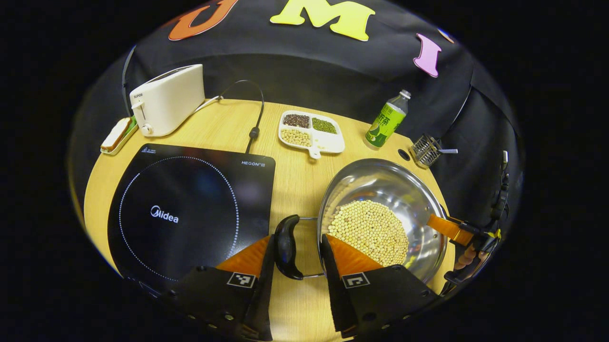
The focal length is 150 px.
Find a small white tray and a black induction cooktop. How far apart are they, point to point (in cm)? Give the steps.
Small white tray: pixel (330, 141), depth ≈ 32.4 cm
Black induction cooktop: pixel (191, 204), depth ≈ 13.8 cm
Gap across the image ≈ 22.5 cm
Depth gap = 32.4 − 13.8 = 18.6 cm
Total distance = √(gap across the image² + depth gap²) = √(22.5² + 18.6²) = 29.2 cm
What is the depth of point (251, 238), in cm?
13.9
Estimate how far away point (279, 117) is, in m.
0.368
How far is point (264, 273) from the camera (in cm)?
7.5
